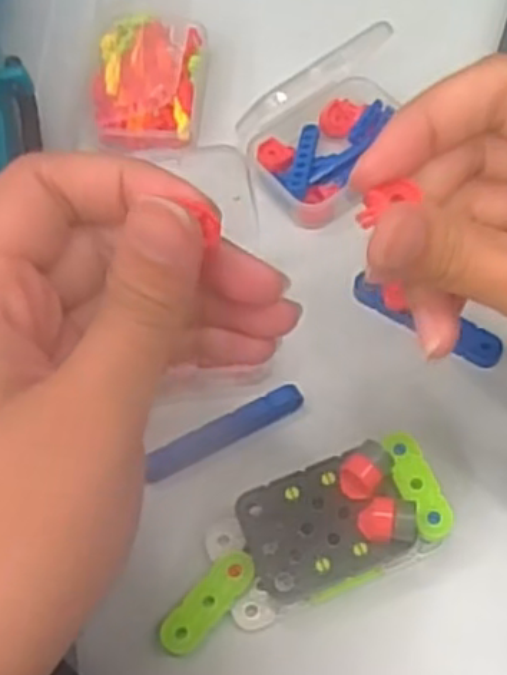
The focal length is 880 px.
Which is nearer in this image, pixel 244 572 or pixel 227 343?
pixel 227 343

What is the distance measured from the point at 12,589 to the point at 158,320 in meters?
0.065

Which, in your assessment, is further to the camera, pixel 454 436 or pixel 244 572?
pixel 454 436

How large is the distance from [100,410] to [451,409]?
0.162 meters

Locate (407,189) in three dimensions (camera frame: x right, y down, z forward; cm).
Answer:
(4.0, -3.7, 22.5)

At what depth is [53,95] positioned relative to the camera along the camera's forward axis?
378 mm

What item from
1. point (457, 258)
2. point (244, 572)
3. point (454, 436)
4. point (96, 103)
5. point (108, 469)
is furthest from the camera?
point (96, 103)

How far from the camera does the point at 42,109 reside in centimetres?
37.6

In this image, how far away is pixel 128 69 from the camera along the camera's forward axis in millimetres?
377

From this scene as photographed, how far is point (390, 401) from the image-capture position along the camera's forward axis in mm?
315

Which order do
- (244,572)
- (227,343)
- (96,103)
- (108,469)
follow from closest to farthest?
(108,469) → (227,343) → (244,572) → (96,103)

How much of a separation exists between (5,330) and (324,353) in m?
0.156

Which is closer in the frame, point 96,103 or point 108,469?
point 108,469

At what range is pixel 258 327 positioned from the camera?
233mm

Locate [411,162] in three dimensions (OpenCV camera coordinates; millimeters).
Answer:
(40, -44, 222)

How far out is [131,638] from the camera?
27.9cm

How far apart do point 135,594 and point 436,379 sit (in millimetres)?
130

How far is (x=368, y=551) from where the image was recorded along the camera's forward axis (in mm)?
265

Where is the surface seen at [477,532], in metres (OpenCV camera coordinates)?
(0.076, 0.066, 0.288)

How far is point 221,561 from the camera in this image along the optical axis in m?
0.280

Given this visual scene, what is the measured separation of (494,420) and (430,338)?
0.095 m

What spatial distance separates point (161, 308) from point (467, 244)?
7.5 cm

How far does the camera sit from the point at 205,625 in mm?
271
